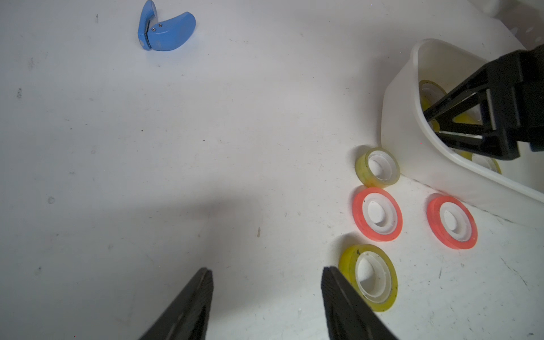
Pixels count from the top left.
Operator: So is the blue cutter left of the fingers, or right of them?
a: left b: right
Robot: a: left
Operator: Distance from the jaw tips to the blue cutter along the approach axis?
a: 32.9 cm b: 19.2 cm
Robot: b: 19.2 cm
